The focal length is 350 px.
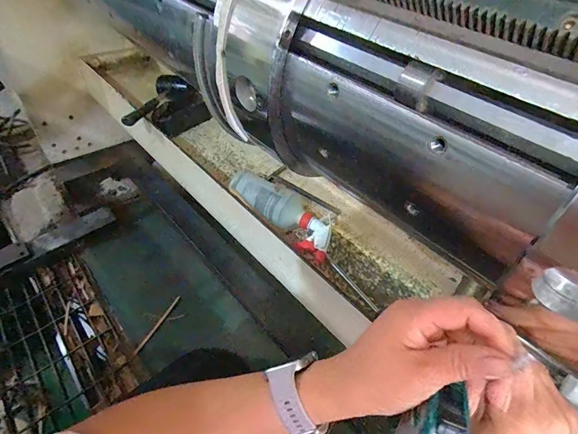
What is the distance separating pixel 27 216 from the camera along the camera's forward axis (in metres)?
1.196

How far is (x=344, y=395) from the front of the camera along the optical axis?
9.56 inches

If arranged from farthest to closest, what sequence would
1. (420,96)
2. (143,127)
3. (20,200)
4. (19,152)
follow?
(19,152) → (20,200) → (143,127) → (420,96)

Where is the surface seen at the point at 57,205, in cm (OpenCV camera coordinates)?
(-77.2, -3.9, 116.4)

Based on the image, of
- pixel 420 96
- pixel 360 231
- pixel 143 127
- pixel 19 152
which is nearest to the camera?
pixel 420 96

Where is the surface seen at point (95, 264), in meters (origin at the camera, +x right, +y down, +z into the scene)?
(-0.589, 0.144, 1.062)

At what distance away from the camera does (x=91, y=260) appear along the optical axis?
1068 mm

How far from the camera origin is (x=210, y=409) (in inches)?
11.05

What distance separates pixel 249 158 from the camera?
2.618 ft

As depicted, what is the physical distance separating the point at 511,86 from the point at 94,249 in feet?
3.810

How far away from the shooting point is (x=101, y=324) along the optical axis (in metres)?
0.944

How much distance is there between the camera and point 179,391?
302mm

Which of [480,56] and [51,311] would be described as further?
[51,311]

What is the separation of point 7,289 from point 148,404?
97.0 cm

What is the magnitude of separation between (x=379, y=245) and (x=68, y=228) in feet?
3.245

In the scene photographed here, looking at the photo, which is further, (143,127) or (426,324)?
(143,127)

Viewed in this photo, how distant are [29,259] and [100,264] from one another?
0.623ft

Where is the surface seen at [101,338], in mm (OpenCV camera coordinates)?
(-499, 324, 927)

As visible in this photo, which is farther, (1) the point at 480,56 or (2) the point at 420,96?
(2) the point at 420,96

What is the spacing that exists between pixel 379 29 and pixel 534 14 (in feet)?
0.319

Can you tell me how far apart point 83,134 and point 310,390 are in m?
1.287

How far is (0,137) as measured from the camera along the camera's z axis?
57.56 inches

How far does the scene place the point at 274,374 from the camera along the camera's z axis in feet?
0.865
